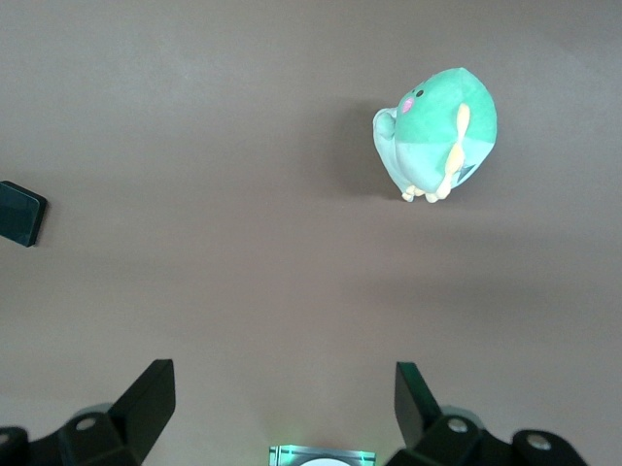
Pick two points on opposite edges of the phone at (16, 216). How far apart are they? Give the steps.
Physical size ≈ 8.6 cm
Edges: (9, 239), (25, 188)
Size in the image = √((25 - 9)² + (239 - 188)²) = 53 px
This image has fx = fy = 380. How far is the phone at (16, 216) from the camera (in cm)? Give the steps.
Depth = focal length · physical size / size in the image = 380 · 8.6 / 53 = 61.7 cm
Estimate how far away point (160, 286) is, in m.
0.610
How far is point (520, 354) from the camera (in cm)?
61.6
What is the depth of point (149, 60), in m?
0.528
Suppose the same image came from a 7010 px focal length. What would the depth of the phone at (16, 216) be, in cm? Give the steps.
Depth = focal length · physical size / size in the image = 7010 · 8.6 / 53 = 1137.5 cm
